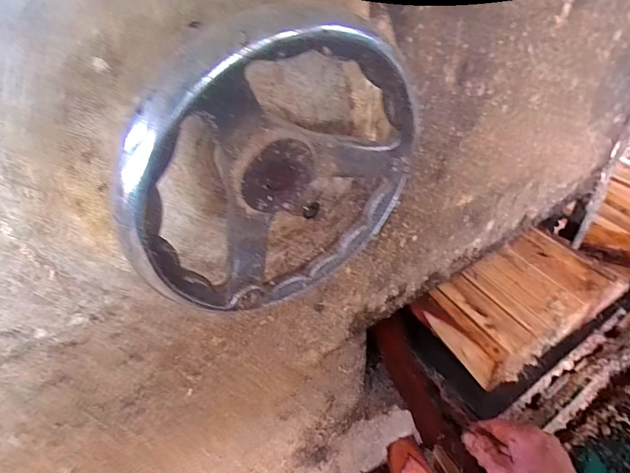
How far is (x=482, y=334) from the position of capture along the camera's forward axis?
465mm

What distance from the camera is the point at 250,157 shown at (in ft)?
0.634

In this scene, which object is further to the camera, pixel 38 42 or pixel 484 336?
pixel 484 336

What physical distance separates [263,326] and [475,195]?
0.862 ft

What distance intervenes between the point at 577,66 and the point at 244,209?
0.366 metres

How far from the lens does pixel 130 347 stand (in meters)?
0.278

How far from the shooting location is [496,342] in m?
0.459

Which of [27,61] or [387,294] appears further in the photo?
[387,294]

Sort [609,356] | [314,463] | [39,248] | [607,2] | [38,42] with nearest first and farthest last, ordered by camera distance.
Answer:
[38,42]
[39,248]
[607,2]
[609,356]
[314,463]

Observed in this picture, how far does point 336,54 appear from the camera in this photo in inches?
6.39

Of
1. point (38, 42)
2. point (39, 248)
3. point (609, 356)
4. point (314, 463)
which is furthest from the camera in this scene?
point (314, 463)

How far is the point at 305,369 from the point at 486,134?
31.4 cm

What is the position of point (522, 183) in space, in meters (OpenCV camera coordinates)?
(0.251, -0.064, 0.460)

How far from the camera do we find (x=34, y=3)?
144 millimetres

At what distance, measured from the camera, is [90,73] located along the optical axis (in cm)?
16.6

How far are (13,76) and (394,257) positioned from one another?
0.331 m

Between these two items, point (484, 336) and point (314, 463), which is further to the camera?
point (314, 463)

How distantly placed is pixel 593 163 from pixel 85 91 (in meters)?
0.626

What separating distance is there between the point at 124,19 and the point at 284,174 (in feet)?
0.321

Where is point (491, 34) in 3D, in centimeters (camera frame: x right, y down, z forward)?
(13.1, -15.0, 28.4)

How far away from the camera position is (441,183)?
1.194 feet

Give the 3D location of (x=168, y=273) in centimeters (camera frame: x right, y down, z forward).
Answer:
(-6.8, 1.7, 17.7)

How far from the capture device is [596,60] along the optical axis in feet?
1.262
